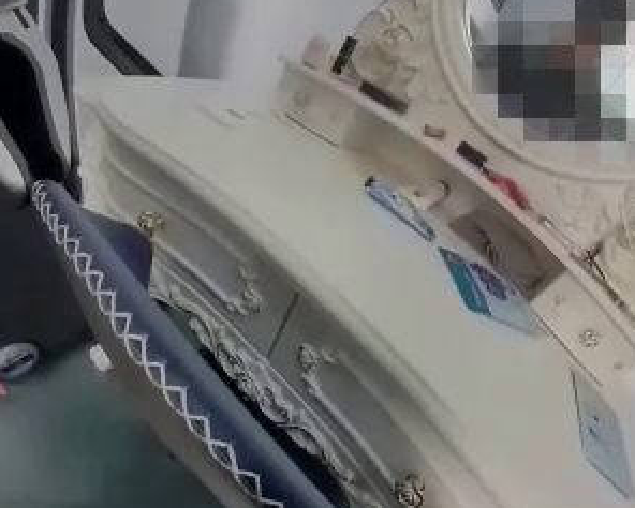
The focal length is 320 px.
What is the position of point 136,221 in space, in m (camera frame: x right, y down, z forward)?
(-0.228, -0.051, 0.399)

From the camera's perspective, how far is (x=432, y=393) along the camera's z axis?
21.6cm

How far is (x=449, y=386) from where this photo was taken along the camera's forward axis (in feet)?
0.742

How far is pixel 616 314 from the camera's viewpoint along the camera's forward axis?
0.326 meters

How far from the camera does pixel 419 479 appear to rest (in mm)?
227

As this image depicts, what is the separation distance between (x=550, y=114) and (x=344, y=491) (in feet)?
2.010

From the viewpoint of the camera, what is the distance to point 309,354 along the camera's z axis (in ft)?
0.982

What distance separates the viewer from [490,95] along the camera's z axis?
48.8 centimetres

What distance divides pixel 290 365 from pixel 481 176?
1.168 feet

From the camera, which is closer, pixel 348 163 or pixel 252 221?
pixel 252 221

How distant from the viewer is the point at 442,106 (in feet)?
1.746

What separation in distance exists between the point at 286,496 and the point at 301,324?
0.213m

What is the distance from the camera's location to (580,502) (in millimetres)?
175

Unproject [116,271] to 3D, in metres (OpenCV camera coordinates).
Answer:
(-0.092, 0.003, 0.140)

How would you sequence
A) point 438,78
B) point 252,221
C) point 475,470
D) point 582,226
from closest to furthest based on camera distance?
point 475,470 → point 252,221 → point 582,226 → point 438,78

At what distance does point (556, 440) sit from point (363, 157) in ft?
1.598

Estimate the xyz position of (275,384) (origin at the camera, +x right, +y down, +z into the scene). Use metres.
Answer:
(-0.050, 0.148, 0.349)

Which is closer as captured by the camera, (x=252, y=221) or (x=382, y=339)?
(x=382, y=339)

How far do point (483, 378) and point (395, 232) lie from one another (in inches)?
7.76

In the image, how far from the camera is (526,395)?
10.01 inches

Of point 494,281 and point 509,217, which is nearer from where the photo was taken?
point 494,281

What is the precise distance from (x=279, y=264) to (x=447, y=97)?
0.437 meters

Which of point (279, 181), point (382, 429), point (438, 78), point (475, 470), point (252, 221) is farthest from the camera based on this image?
point (438, 78)
